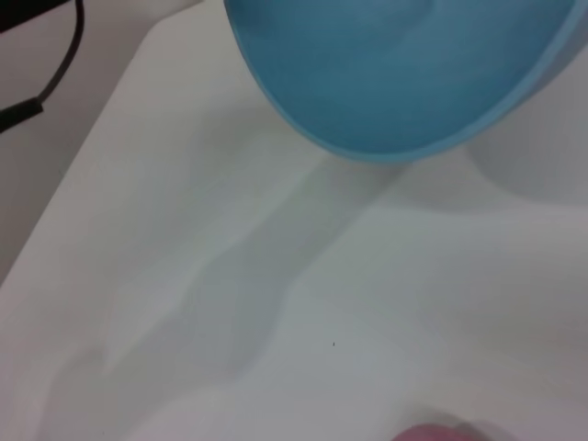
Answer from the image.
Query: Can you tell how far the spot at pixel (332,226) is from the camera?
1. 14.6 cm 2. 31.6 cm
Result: 2.
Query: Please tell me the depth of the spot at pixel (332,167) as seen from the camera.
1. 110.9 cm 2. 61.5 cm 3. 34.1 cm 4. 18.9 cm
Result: 3.
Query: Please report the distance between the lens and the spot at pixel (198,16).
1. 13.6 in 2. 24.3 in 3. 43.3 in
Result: 2.
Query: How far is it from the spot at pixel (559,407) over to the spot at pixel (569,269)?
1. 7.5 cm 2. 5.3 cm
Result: 2.
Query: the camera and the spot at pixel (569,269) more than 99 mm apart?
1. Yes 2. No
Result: 1.
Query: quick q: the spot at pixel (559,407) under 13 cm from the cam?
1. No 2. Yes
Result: 1.
